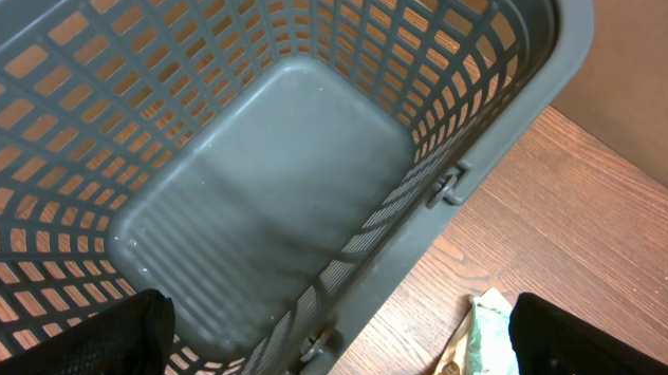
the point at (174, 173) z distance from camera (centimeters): 43.8
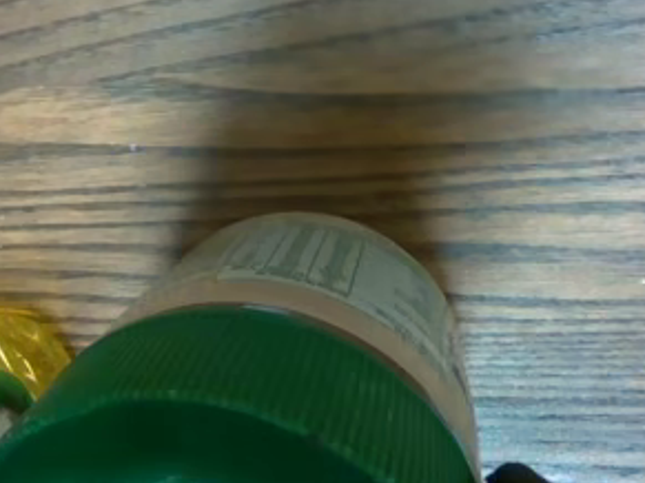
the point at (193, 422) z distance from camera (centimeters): 7.1
